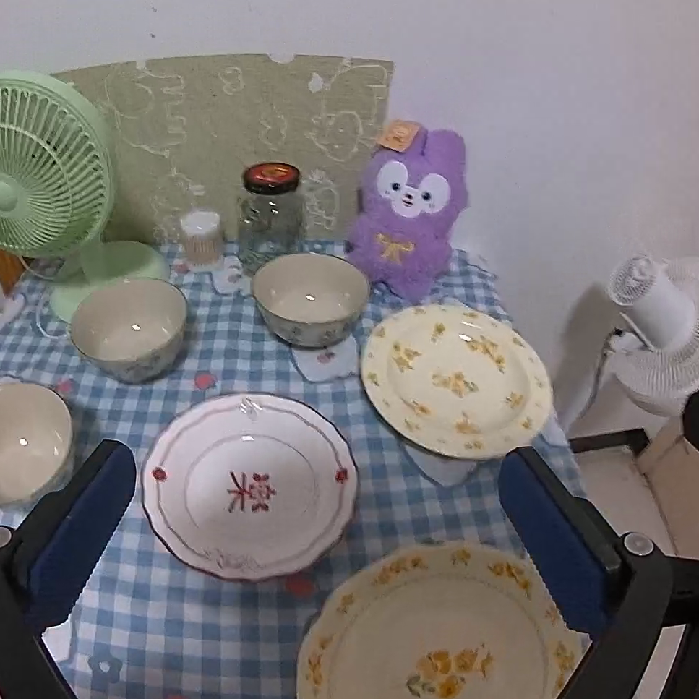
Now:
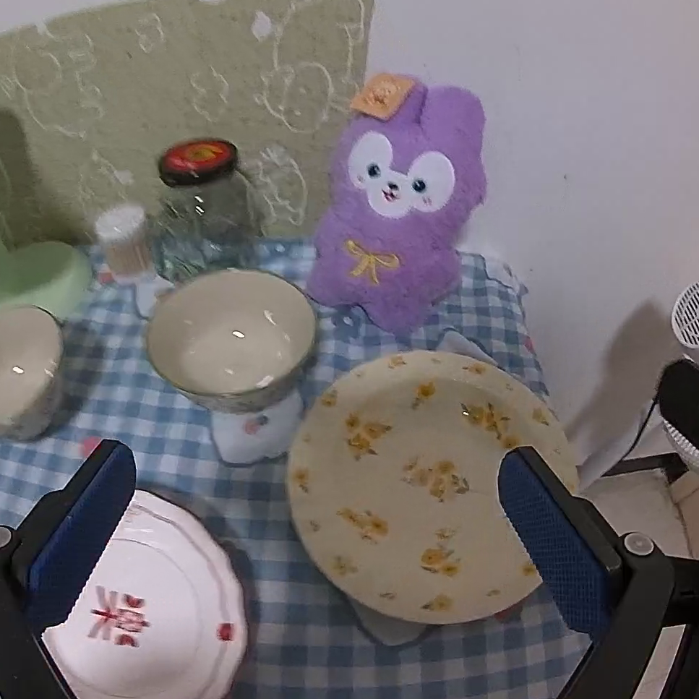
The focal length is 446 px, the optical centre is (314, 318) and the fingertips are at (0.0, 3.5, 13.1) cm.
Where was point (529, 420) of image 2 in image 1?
[510, 344]
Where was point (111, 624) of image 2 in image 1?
[245, 497]
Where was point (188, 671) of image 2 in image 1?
[314, 515]
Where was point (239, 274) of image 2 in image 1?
[307, 255]
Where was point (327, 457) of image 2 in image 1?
[384, 367]
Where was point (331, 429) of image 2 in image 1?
[384, 351]
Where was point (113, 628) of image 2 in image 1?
[248, 500]
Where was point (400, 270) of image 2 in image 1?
[414, 253]
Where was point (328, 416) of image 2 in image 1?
[381, 343]
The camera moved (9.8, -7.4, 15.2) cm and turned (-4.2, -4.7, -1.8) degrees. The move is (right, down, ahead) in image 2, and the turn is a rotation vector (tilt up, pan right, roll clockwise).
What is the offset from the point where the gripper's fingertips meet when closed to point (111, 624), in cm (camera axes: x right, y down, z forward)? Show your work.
Same point in image 1: (245, 497)
Lens distortion: too large to triangulate
Depth by eye ≈ 21.8 cm
Right of the camera ≈ -13.3 cm
Down from the camera ≈ 20.0 cm
Offset = (right, down, depth) - fingertips = (-13.3, 20.0, 21.8) - (0.0, 3.5, 13.1) = (-13.3, 16.5, 8.7) cm
Is that point where the fingertips would close? no
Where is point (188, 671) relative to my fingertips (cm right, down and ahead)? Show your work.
Same point in image 1: (314, 515)
Lens distortion: too large to triangulate
Depth by eye ≈ 19.8 cm
Right of the camera ≈ -7.6 cm
Down from the camera ≈ 21.4 cm
Offset = (right, down, depth) - fingertips = (-7.6, 21.4, 19.8) - (0.0, 3.5, 13.1) = (-7.6, 17.9, 6.7) cm
Is that point where the fingertips would close? no
